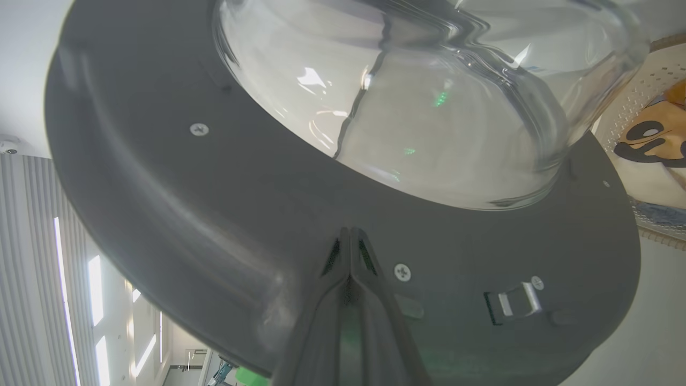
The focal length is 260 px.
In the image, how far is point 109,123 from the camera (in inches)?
4.12

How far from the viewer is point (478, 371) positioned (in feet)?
0.36

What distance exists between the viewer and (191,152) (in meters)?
0.11

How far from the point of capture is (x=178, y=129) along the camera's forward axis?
4.30 inches

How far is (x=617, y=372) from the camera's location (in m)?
0.37

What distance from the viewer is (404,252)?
12.2 cm

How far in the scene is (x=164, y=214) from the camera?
9.8cm

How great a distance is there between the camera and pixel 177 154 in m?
0.10

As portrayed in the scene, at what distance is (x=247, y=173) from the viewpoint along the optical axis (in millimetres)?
111
